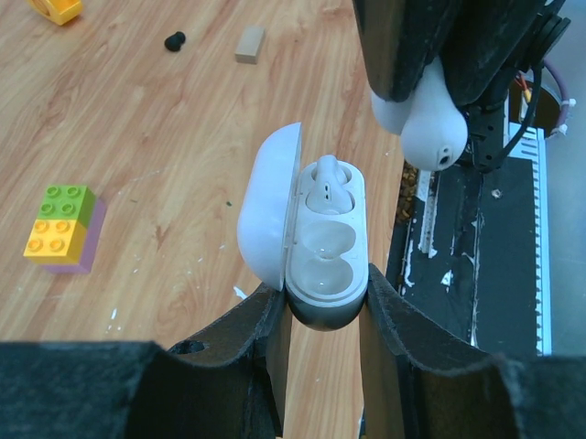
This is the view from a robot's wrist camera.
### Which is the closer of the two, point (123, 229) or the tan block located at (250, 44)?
Point (123, 229)

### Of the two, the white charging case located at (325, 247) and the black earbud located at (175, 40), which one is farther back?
The black earbud

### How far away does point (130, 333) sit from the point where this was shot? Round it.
13 in

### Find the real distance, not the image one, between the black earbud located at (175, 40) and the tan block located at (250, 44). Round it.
3 in

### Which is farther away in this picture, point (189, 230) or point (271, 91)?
Point (271, 91)

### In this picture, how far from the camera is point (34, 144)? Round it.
16 in

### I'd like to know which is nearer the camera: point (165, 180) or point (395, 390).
Point (395, 390)

